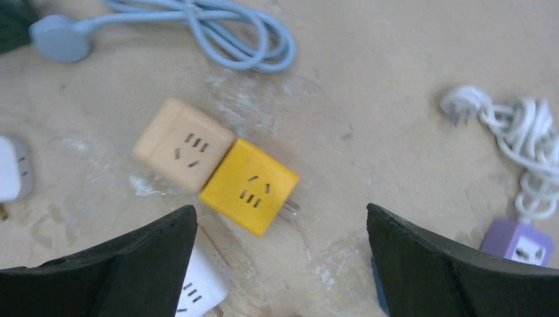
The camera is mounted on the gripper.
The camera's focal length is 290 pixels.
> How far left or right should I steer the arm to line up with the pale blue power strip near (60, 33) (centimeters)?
Left: 17.8 centimeters.
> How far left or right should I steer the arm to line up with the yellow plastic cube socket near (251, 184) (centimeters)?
Left: 2.4 centimeters.
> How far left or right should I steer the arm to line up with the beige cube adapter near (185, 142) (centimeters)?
Left: 7.0 centimeters.
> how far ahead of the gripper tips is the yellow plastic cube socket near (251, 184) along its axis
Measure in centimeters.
~5.8 centimeters.
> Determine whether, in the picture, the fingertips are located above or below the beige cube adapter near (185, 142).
Below.
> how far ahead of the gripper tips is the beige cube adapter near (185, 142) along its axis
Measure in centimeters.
~7.2 centimeters.
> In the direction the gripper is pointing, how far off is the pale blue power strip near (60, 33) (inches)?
~5.9 inches.
